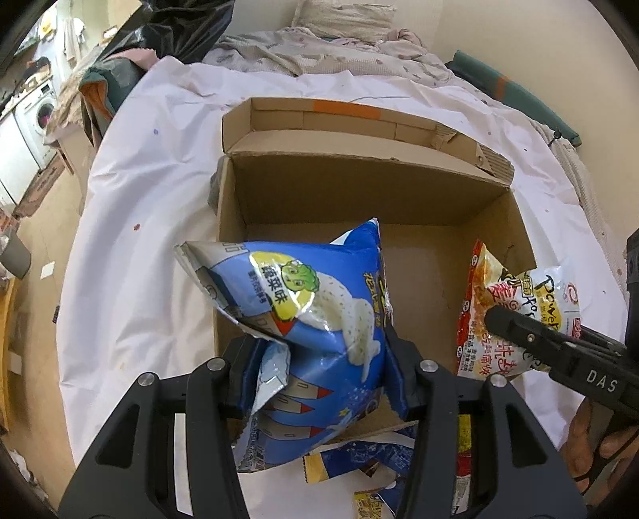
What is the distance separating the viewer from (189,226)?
26.4cm

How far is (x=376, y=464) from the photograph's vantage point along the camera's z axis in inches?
5.46

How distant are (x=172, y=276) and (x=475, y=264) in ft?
0.929

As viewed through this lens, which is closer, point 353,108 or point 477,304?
point 477,304

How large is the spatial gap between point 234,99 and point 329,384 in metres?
0.553

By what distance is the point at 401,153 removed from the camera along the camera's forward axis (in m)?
0.199

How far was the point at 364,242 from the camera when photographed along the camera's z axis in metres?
0.111

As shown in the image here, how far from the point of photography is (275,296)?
71mm

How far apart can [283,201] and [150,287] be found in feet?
0.568

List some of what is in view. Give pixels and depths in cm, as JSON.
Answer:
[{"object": "blue snack bag", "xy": [316, 315], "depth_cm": 7.2}, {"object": "empty cardboard box", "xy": [360, 192], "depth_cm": 20.9}]

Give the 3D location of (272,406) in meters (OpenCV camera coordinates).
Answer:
(-0.017, 0.052, 0.073)

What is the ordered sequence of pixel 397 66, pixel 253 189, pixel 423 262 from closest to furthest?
1. pixel 253 189
2. pixel 423 262
3. pixel 397 66

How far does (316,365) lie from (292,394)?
0.046ft

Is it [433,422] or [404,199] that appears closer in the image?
[433,422]

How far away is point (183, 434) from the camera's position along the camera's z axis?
15.0 centimetres

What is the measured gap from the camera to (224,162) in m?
0.149

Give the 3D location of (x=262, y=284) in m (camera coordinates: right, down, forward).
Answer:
(-0.017, 0.008, 0.071)

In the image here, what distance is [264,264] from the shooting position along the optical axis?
0.074m
